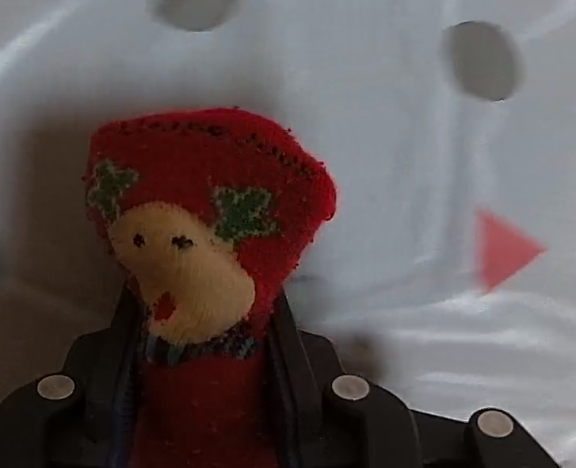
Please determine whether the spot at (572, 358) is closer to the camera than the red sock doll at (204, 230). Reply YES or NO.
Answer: NO.
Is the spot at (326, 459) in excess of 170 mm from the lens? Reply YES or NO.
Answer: NO.
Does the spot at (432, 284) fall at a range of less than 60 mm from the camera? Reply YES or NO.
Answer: NO.
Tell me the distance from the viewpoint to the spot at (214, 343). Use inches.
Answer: About 3.5 in.
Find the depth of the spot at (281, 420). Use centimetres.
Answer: Roughly 8.3 cm from the viewpoint.
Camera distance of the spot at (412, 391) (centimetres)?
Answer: Its depth is about 12.8 cm.
